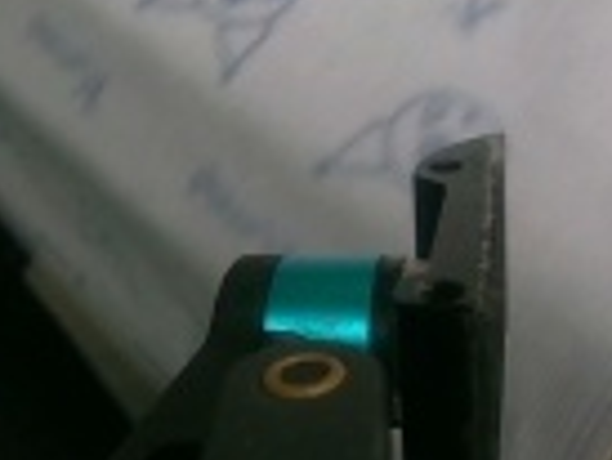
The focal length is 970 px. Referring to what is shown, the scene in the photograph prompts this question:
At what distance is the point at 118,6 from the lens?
18.0cm

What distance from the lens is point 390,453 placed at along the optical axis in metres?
0.07

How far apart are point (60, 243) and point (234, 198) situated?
51 mm

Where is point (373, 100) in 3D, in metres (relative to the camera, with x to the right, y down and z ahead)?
(0.011, -0.020, 0.151)

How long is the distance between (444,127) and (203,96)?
0.04 metres

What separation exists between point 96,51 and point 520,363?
0.10m

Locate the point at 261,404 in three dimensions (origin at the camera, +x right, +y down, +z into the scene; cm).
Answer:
(-0.3, 1.2, 6.9)

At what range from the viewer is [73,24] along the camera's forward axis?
18.5cm

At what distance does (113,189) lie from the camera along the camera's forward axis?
17.3cm

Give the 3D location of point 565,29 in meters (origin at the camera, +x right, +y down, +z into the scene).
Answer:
(0.041, -0.032, 0.150)

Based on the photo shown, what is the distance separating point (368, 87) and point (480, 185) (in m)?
0.07

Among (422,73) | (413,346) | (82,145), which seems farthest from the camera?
(82,145)

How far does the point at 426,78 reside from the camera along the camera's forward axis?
152 mm

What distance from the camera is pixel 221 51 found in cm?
16.8

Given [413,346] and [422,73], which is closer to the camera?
[413,346]

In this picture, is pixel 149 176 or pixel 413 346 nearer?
pixel 413 346

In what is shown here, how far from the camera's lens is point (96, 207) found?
0.18 metres

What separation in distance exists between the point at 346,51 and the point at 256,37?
16 mm

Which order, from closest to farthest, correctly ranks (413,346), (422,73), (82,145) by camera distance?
(413,346), (422,73), (82,145)

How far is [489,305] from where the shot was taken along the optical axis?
0.08 meters

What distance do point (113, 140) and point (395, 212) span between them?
2.43 inches

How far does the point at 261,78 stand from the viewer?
16.3cm
